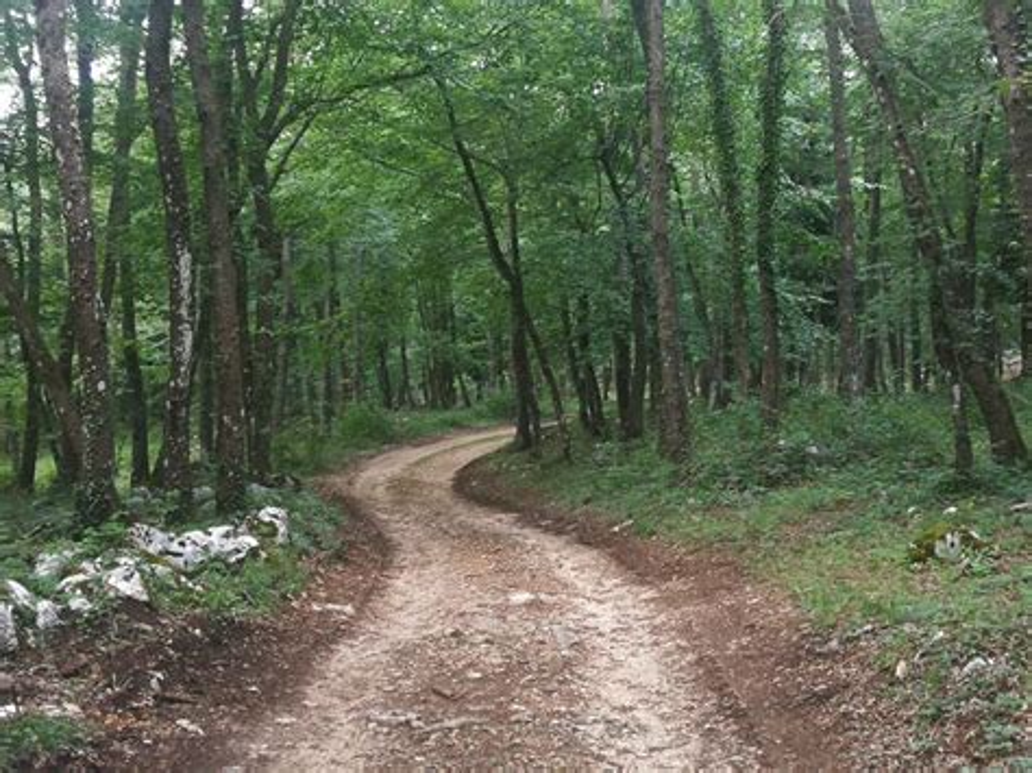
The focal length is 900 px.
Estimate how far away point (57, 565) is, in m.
7.99
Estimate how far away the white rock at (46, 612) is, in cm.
698.0
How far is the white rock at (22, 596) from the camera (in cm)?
703.5
